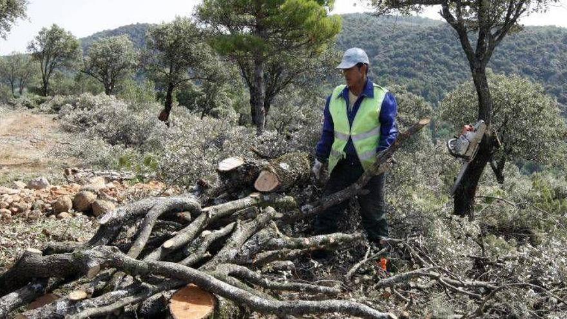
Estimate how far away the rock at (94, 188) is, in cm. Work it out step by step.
Edges: (82, 187), (105, 188)
True size: about 32.6 cm
Size in the image = sqrt((105 - 82)^2 + (188 - 187)^2) = 23 px
Focal length: about 440 px
Depth = focal length * true size / size in the image = 440 * 32.6 / 23 = 623.7 cm
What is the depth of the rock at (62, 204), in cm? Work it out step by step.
Edges: (52, 204), (72, 204)
True size: about 24.8 cm
Size in the image = 72 - 52 = 20 px
Depth = focal length * true size / size in the image = 440 * 24.8 / 20 = 545.6 cm
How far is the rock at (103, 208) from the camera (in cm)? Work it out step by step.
Edges: (91, 207), (115, 207)
True size: about 29.7 cm
Size in the image = 115 - 91 = 24 px
Depth = focal length * true size / size in the image = 440 * 29.7 / 24 = 544.5 cm
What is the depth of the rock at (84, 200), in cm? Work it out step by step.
Edges: (72, 200), (96, 200)
True size: about 28.8 cm
Size in the image = 96 - 72 = 24 px
Depth = focal length * true size / size in the image = 440 * 28.8 / 24 = 528.0 cm
